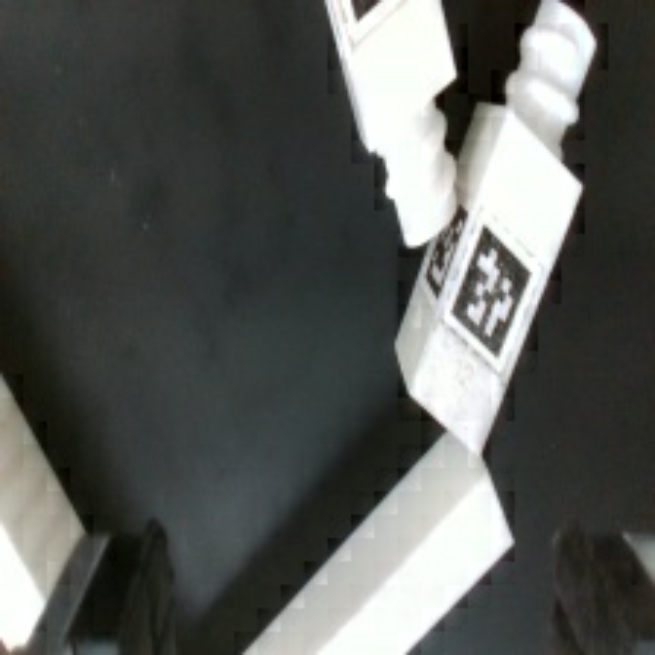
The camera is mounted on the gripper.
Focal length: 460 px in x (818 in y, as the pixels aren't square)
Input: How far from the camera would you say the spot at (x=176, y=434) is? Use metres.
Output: 0.191 metres
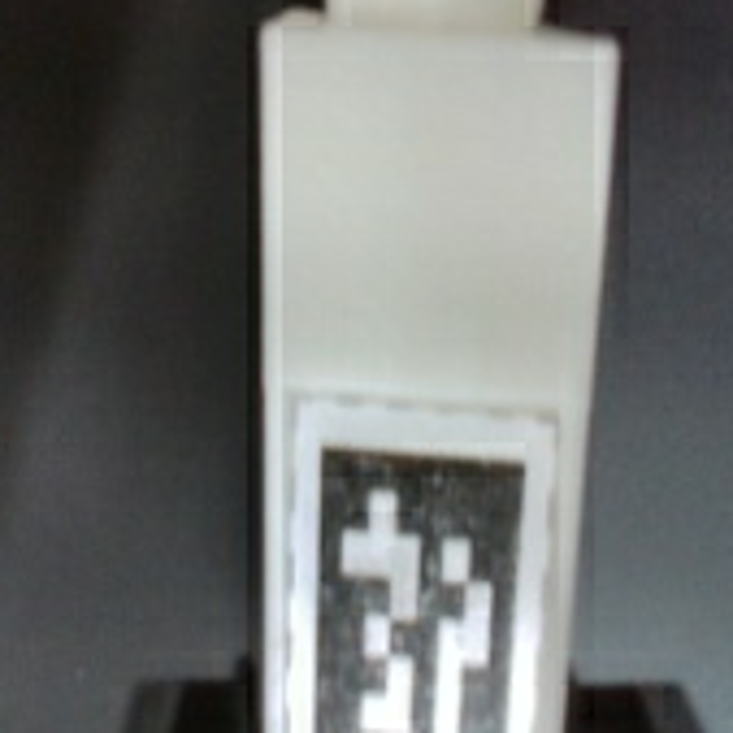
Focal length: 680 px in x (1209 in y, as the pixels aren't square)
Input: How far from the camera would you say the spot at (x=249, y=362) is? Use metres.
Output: 0.095 metres
